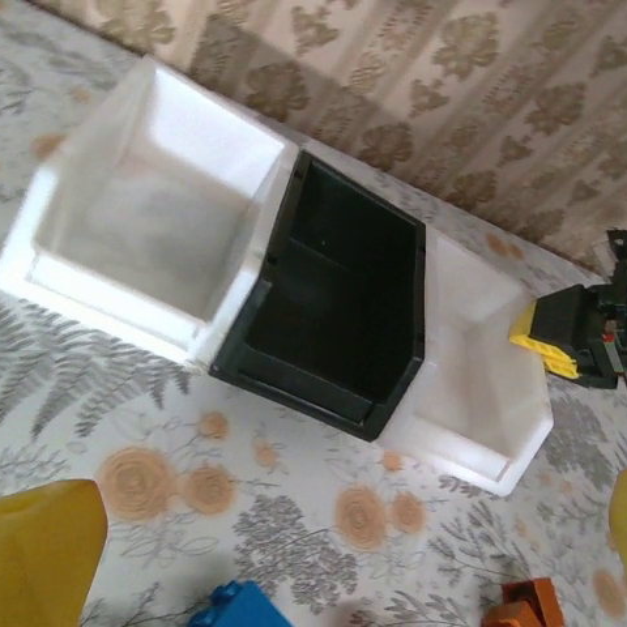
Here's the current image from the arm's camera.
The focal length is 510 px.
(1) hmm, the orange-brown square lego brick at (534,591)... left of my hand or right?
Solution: right
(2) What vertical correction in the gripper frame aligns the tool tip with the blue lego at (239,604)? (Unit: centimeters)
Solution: 15.9 cm down
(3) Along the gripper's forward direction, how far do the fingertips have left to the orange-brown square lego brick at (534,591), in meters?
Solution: 0.164 m
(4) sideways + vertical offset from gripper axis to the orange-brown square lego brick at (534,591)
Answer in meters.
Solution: 0.129 m right and 0.256 m down
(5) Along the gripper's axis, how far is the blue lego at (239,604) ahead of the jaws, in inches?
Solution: 3.5 in
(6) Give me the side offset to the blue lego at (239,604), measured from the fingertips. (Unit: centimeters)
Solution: 5.4 cm left
